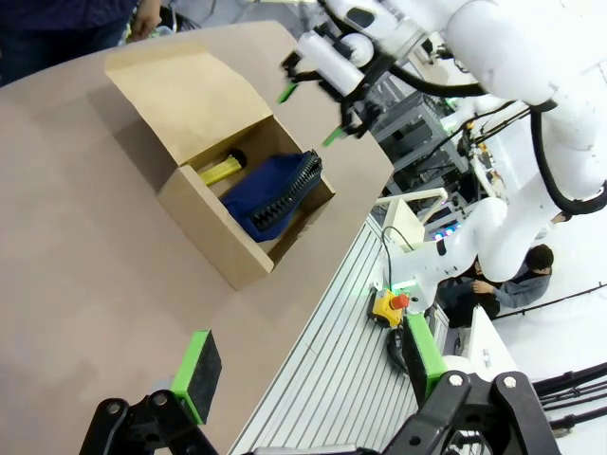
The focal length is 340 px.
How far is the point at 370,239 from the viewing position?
1.022 metres

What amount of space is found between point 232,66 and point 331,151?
0.308 m

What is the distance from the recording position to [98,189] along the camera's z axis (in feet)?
1.308

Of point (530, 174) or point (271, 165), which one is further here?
point (530, 174)

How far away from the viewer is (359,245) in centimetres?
97.1

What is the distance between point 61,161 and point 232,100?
28.2cm

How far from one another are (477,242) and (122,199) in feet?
2.642

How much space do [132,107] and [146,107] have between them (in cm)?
10.9

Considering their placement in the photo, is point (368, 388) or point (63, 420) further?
point (368, 388)

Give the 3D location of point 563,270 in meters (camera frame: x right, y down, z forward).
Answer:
(2.268, 0.331, 2.405)

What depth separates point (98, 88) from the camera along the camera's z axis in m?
0.441

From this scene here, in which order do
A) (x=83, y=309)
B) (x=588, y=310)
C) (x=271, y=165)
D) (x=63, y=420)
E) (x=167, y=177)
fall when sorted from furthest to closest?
(x=588, y=310)
(x=271, y=165)
(x=167, y=177)
(x=83, y=309)
(x=63, y=420)

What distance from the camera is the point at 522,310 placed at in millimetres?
2559

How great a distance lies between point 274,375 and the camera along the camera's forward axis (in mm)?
481

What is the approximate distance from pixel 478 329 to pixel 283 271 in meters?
0.899

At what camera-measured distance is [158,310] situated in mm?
403

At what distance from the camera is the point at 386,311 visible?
86.2 centimetres

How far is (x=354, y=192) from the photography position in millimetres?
812

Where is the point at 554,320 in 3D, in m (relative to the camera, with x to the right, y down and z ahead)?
(2.061, 0.728, 2.255)

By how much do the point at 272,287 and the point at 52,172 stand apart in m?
0.373

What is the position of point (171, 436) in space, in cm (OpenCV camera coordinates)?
(-4.2, 6.4, 8.9)

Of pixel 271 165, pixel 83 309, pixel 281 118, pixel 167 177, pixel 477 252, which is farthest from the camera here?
pixel 477 252
